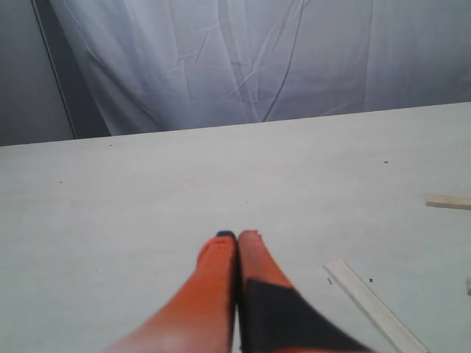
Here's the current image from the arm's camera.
What horizontal-and-vertical displacement aligns the gripper with the wooden stick at pixel (405, 342)? Shift it 13.6 cm to the right and 17.1 cm down.
Say the depth of the wooden stick at pixel (405, 342). 29.7 cm or so.
